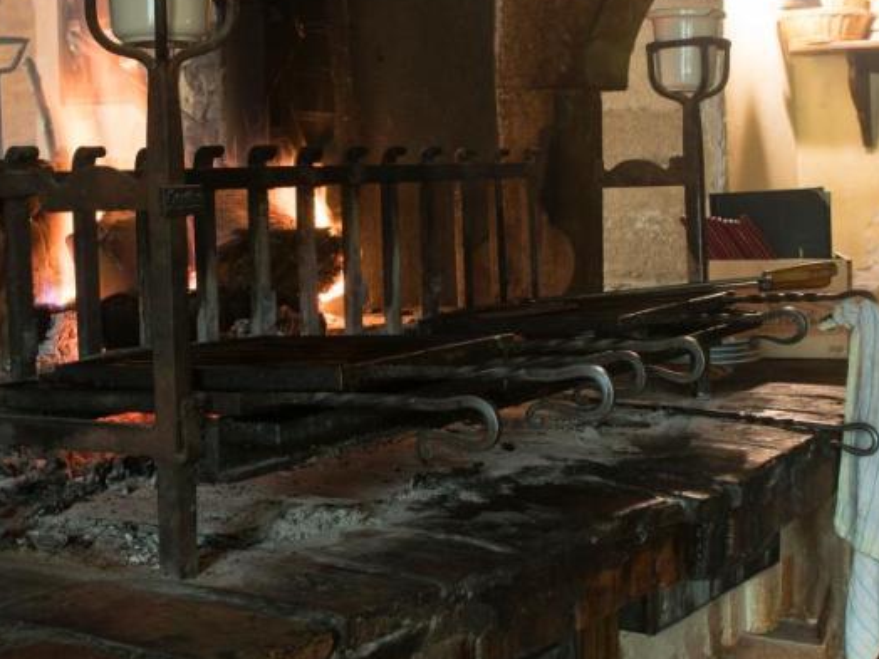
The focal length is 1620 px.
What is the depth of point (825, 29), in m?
6.617
